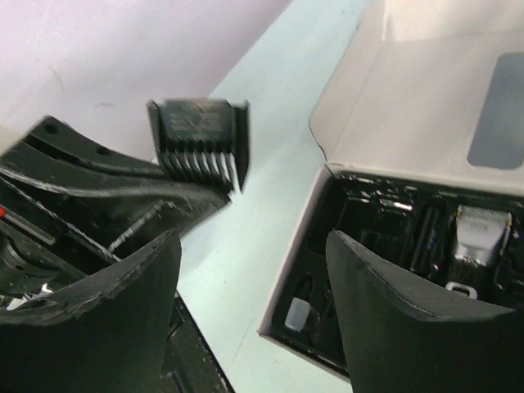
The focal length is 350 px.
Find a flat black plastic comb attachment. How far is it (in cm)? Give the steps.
Pixel: (201, 142)
Opposite edges: (155, 144), (248, 144)
Size in the image = 248 − 155 = 93 px
Real size ≈ 4.8 cm
Distance from the camera = focal length × real size / size in the image = 350 × 4.8 / 93 = 18.1 cm
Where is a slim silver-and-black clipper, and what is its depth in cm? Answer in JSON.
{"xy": [478, 233], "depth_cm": 32.0}
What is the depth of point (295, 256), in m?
0.394
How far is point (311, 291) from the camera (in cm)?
37.1
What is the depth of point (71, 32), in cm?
59.2
